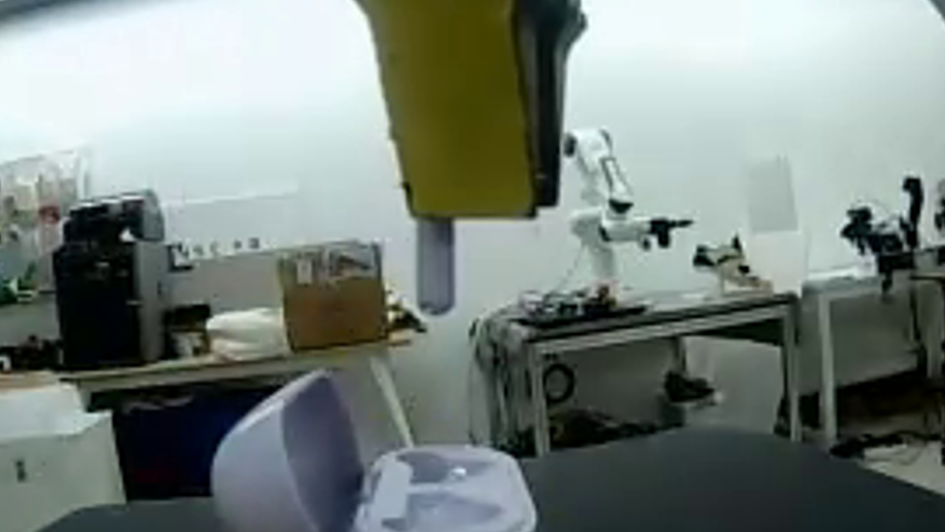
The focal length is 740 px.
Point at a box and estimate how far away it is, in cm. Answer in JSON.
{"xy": [327, 281], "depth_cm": 244.6}
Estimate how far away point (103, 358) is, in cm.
252.3
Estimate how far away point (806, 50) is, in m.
3.212
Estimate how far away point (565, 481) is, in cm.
60.2
